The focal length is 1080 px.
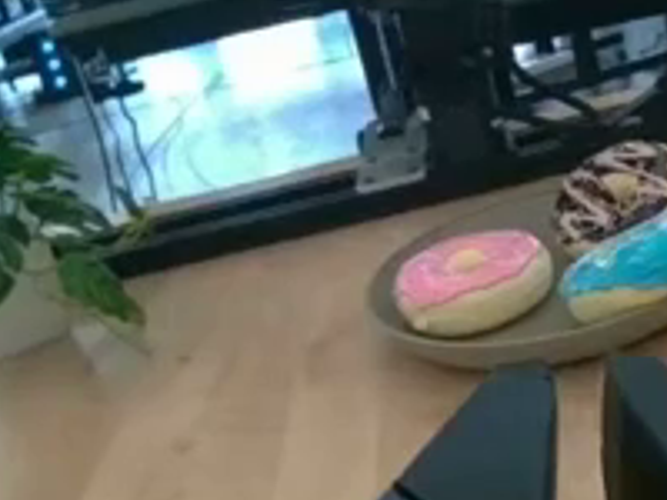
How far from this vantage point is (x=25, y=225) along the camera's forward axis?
0.667 m

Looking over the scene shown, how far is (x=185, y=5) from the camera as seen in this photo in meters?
1.132

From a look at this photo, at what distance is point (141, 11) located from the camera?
1.148 m

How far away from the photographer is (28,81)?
4324 mm

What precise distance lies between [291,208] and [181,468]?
281mm

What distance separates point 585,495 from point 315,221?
1.265 ft

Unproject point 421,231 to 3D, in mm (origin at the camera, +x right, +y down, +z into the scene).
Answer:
(59, -12, 705)

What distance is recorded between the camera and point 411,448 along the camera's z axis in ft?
1.550

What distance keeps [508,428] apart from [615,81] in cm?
79.7

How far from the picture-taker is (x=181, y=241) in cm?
77.6

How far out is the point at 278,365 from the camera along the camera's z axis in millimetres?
590

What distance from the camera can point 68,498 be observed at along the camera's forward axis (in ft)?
1.723

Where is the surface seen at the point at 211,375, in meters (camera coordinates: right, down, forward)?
(-0.063, 0.067, 0.601)

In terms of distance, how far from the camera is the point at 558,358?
1.577 feet

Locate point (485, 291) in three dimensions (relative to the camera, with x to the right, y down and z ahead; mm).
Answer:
(74, 20, 514)
